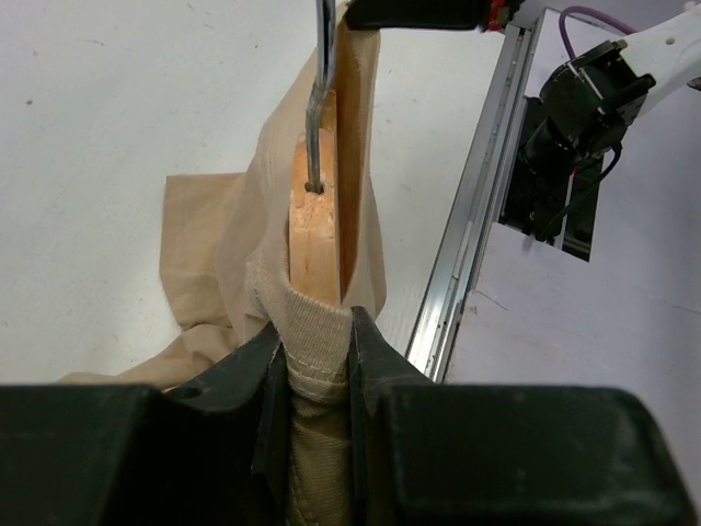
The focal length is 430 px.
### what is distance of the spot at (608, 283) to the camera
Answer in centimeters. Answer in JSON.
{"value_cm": 48.4}

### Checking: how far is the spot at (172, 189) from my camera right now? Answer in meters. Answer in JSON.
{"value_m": 0.451}

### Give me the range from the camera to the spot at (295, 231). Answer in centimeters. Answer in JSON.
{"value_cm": 10.9}

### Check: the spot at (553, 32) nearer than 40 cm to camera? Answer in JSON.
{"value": false}

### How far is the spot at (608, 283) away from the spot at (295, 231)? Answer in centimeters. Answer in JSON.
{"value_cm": 49.0}

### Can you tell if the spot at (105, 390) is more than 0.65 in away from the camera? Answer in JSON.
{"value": true}

